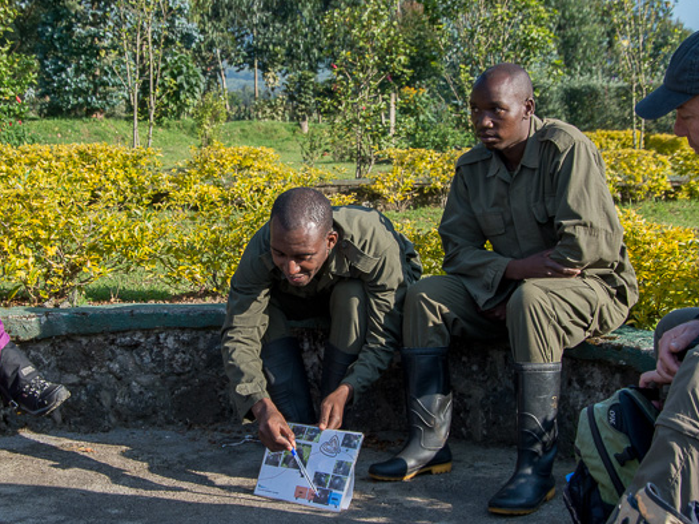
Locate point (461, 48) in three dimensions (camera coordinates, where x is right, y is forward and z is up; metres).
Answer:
(2.45, 22.27, 4.75)

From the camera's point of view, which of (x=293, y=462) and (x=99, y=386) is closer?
(x=293, y=462)

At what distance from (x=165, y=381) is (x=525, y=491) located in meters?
2.04

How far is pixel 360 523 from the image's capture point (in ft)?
12.4

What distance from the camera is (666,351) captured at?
3076 mm

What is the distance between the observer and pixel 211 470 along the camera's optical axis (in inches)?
173

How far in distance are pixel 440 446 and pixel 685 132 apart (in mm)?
1753

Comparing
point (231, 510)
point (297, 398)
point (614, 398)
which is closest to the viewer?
point (614, 398)

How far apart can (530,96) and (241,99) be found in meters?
36.0

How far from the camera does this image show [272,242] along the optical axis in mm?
4203

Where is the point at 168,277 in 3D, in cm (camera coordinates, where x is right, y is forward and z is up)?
(-111, 596, -9)

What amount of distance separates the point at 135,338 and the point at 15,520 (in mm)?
1379

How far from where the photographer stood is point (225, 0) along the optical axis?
1550 inches

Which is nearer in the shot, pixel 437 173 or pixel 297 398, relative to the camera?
pixel 297 398

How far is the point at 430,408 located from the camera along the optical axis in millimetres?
4268

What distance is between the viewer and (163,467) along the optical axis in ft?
14.5

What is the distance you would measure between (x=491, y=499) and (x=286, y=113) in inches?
1293

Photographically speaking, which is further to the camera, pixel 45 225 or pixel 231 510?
pixel 45 225

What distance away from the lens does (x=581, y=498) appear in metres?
2.96

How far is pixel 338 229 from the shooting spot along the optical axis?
14.5 feet

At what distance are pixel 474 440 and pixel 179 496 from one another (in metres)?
1.47

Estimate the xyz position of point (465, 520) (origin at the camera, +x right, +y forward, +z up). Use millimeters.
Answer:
(434, 3773, -984)

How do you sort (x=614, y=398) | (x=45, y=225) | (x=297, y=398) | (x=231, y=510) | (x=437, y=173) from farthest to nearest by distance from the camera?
(x=437, y=173)
(x=45, y=225)
(x=297, y=398)
(x=231, y=510)
(x=614, y=398)
